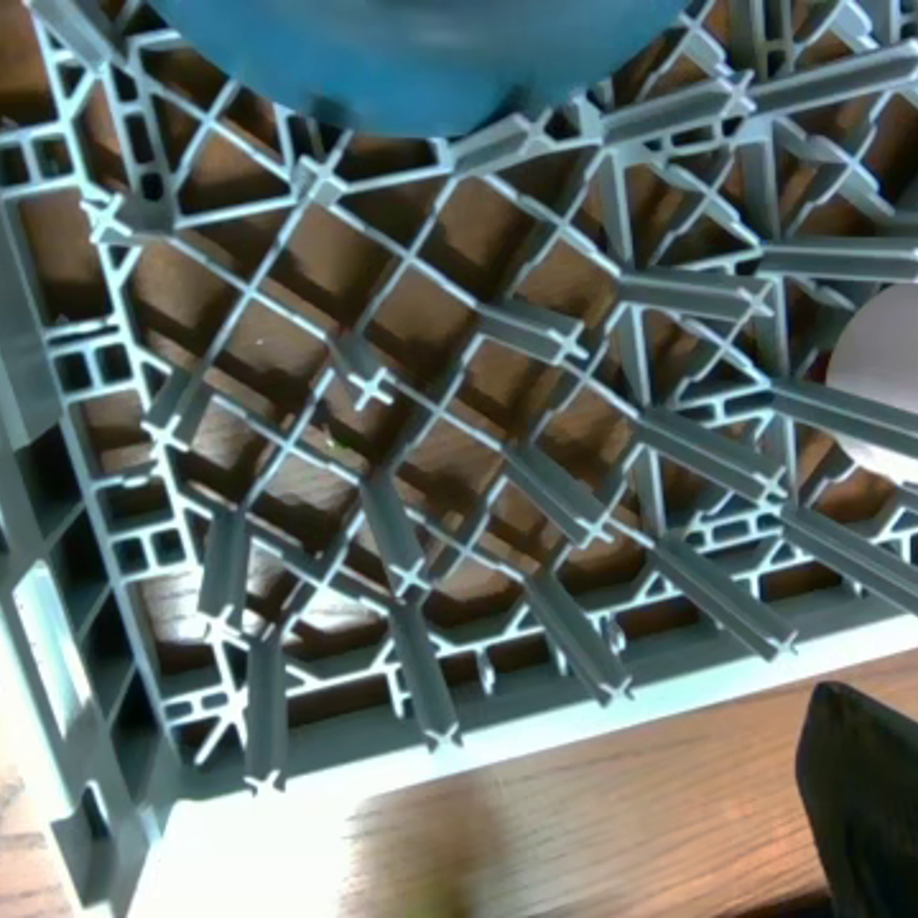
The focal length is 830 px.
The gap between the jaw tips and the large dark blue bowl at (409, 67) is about 172 mm.
